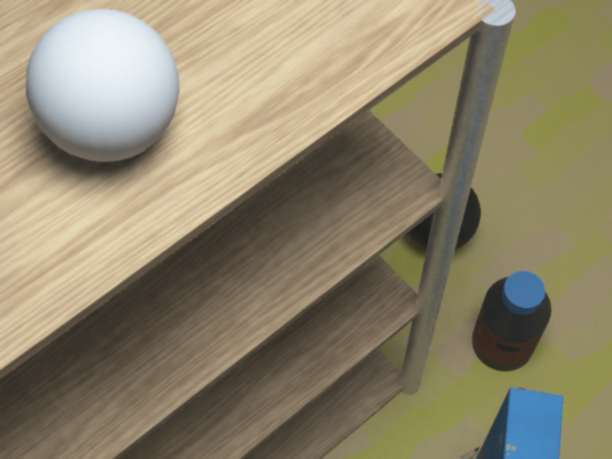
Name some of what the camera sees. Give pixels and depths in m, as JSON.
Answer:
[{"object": "bottle", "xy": [512, 321], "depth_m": 0.818}]

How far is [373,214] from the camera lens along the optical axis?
0.595 meters

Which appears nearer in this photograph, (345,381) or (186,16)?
(186,16)

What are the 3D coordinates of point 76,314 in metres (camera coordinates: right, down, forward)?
(-0.084, 0.031, 0.400)

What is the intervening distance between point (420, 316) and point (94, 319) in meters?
0.256

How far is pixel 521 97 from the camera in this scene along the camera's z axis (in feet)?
3.321

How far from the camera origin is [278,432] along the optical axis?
2.825 feet

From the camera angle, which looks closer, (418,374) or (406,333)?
(418,374)

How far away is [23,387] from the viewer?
0.551 m

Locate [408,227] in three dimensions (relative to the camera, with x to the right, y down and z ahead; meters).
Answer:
(0.056, -0.001, 0.592)

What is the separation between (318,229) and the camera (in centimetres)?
59.1

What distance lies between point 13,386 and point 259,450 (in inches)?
13.23

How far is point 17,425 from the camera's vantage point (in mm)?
542

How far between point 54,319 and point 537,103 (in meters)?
0.698

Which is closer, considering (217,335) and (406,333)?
(217,335)

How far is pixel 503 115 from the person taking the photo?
1003mm

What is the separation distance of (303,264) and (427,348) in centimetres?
24.2

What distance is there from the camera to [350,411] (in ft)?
2.849
